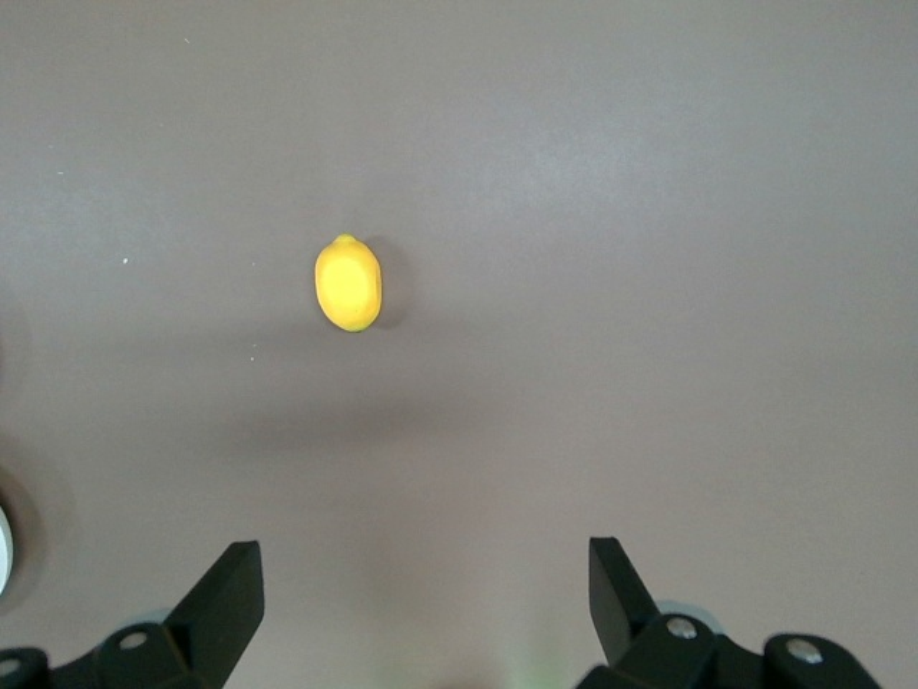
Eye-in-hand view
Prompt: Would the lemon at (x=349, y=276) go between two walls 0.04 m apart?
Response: No

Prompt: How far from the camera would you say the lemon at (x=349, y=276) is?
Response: 50.0 cm

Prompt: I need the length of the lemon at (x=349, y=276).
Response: 8.9 cm

